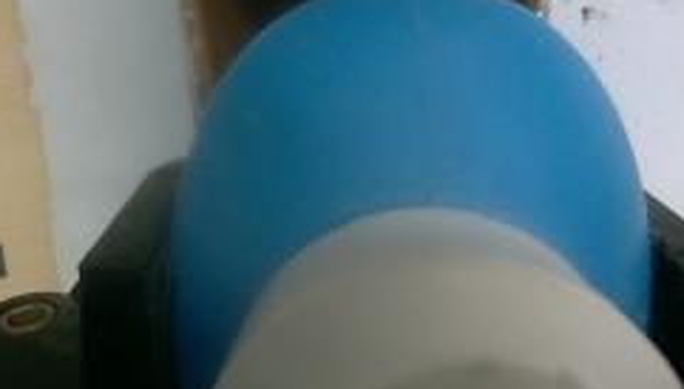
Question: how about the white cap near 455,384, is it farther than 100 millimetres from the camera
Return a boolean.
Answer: False

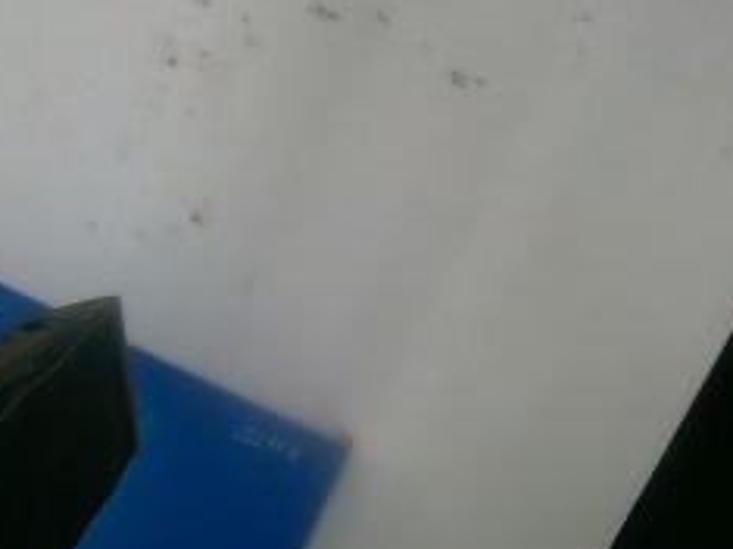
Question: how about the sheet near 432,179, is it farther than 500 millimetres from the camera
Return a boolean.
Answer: False

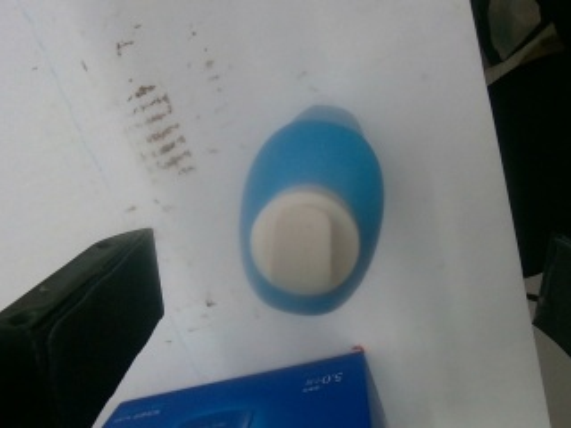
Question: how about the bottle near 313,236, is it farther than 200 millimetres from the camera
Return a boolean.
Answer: False

